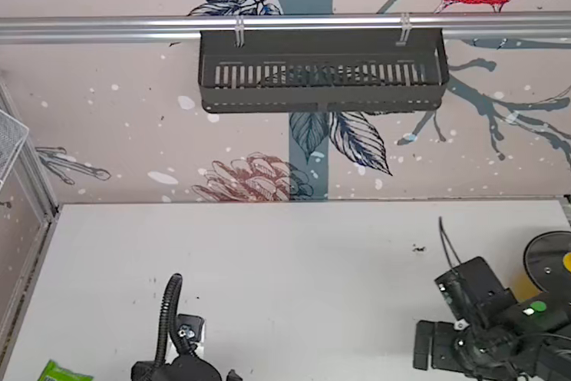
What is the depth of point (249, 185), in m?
1.244
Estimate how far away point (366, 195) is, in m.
1.261
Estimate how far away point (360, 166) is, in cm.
121.0
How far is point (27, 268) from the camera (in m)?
1.189
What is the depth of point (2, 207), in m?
1.117
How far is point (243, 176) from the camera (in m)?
1.226
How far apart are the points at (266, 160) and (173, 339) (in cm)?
63.2
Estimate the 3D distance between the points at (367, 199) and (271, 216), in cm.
22.1
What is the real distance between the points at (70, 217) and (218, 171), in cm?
34.2
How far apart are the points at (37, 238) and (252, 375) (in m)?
0.617
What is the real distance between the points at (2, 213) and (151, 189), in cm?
30.2
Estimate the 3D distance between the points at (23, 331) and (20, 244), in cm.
23.7
